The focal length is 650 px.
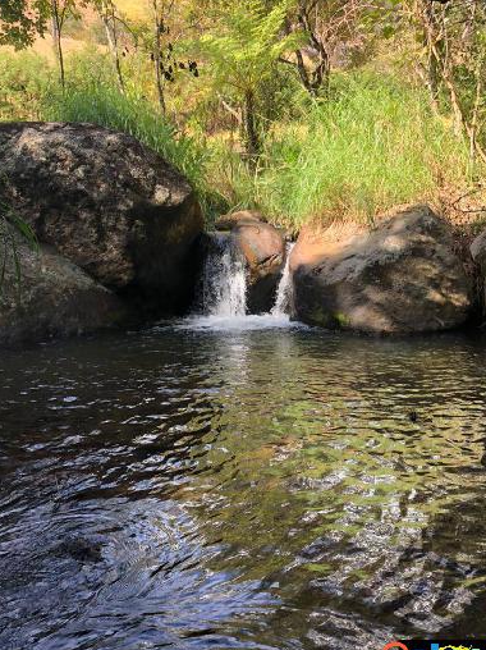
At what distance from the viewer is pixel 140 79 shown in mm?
15553

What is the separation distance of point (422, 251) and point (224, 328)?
7.95 ft

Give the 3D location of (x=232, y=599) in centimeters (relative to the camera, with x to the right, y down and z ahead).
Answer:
(-4, 91, 218)

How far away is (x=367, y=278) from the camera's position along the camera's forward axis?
23.5ft

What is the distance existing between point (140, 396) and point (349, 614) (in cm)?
293

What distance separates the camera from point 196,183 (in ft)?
32.3

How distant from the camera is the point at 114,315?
7.90 m

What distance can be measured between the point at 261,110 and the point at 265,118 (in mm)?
1204

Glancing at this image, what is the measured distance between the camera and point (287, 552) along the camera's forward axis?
8.10 feet

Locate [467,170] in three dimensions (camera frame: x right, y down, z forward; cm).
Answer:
(268, -184, 781)

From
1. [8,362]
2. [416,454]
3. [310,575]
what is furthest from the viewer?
[8,362]

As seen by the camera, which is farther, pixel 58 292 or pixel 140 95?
pixel 140 95

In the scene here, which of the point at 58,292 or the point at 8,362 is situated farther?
the point at 58,292

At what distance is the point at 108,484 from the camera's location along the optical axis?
3.18 meters

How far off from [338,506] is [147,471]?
1029 millimetres

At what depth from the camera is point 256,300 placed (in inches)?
341

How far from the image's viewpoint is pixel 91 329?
24.9 ft

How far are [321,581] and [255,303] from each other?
6.52 m

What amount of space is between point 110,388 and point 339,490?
2.48 m

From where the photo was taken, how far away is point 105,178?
777 cm

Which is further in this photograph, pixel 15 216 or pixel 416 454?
pixel 416 454

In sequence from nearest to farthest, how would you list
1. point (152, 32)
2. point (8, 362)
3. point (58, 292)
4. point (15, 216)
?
point (15, 216), point (8, 362), point (58, 292), point (152, 32)

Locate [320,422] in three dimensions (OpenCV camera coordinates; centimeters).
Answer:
(48, 60, 403)
